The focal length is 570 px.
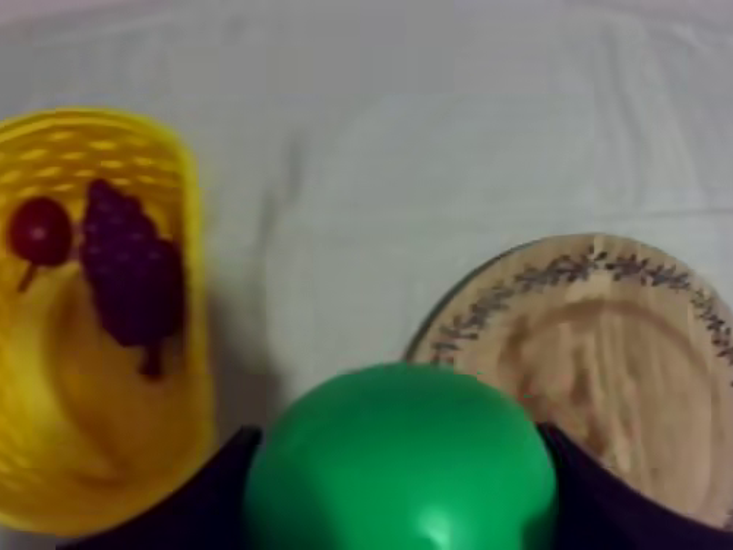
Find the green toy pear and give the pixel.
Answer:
(398, 460)

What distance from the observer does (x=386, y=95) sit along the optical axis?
45.5 cm

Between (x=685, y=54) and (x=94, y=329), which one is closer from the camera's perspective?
(x=94, y=329)

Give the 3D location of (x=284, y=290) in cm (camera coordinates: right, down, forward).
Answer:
(-5.9, 1.1, 40.8)

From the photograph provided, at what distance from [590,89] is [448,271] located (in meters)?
0.222

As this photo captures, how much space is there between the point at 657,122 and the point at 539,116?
121 mm

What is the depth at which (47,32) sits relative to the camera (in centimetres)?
44.4

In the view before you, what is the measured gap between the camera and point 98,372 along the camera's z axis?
0.366 m

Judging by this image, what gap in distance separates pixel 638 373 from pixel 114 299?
39.1 cm

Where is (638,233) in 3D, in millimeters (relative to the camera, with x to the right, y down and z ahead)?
(226, -35, 432)

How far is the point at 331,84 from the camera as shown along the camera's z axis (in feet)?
1.485

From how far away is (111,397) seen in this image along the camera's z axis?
1.190 feet

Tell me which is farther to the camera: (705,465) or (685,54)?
(685,54)

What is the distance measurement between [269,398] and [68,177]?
0.211 meters

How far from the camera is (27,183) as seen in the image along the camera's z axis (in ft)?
1.108

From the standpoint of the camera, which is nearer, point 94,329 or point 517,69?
point 94,329

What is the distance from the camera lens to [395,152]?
444 mm

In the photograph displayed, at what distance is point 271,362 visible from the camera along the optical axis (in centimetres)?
39.6
